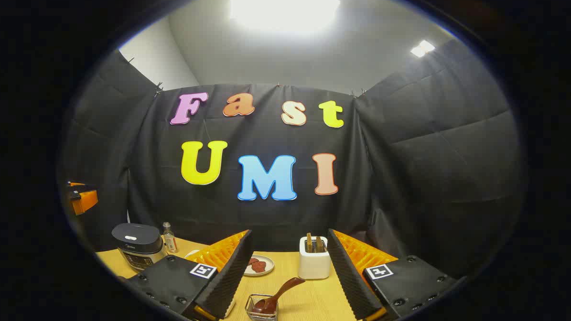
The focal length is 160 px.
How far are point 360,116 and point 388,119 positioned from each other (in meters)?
0.32

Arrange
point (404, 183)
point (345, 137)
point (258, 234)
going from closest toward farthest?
point (404, 183), point (258, 234), point (345, 137)

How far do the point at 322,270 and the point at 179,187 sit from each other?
1.01 m

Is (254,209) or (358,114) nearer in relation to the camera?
(254,209)

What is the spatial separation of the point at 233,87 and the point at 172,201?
1120 millimetres

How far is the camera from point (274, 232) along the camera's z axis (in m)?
0.88

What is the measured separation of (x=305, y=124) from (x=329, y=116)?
22.7 cm

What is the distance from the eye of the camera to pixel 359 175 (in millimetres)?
977

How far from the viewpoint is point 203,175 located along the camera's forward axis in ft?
2.97

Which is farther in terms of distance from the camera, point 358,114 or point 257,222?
point 358,114

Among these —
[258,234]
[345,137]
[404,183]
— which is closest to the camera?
[404,183]

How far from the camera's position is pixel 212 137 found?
97.2 cm

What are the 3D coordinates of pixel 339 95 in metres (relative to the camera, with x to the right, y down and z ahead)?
(0.485, -0.680, 1.213)

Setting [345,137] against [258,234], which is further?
[345,137]

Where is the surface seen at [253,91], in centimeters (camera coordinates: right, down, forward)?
(-26.6, -63.1, 109.9)

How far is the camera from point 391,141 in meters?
0.81

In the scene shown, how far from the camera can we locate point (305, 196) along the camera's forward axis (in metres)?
0.94

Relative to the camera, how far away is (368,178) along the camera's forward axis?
0.96 meters

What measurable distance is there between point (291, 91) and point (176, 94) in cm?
108.6

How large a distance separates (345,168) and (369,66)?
1.94 m

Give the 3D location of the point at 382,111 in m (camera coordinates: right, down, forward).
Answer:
(0.696, -0.414, 0.890)

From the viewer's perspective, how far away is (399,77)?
0.69 m

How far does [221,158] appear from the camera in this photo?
0.95 meters
